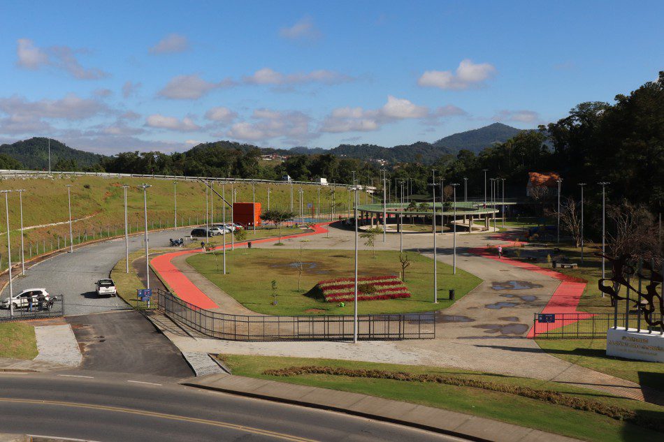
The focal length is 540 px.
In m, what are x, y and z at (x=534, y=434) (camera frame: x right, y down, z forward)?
(7.55, 7.98, 20.12)

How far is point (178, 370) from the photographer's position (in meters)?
29.0

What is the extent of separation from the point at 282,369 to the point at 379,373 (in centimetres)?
516

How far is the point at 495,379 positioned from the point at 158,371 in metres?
17.9

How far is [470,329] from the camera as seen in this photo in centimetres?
4050

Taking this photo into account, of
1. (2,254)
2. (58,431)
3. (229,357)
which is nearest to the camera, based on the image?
(58,431)

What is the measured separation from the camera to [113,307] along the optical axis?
47062mm

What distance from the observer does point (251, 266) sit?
69.4 m

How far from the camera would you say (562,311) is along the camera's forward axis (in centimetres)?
4638

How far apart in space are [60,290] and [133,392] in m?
33.9

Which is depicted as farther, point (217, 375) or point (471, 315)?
point (471, 315)

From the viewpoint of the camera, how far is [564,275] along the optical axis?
63.8 m

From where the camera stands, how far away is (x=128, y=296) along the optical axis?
169ft

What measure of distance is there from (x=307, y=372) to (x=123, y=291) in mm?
31614

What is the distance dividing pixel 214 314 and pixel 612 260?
29.0 metres

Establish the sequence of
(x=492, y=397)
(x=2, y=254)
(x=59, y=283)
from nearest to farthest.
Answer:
(x=492, y=397)
(x=59, y=283)
(x=2, y=254)

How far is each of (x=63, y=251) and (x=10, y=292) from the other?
35696 mm

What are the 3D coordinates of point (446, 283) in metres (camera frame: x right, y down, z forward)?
(12.36, 6.69, 58.03)

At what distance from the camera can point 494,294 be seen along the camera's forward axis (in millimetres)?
53062

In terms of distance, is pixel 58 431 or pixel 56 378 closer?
pixel 58 431

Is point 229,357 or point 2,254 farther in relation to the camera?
point 2,254

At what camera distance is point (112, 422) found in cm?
2119

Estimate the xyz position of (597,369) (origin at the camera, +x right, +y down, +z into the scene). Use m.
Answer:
(14.94, 8.38, 30.39)
